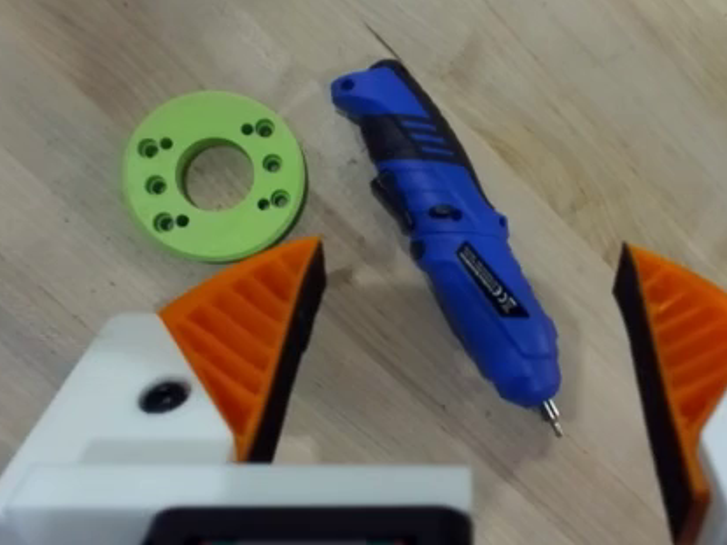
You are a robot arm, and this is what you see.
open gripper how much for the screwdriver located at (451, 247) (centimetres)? 5.2 cm
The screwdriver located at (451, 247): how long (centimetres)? 21.8 cm
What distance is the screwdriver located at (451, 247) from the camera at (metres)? 0.323 m
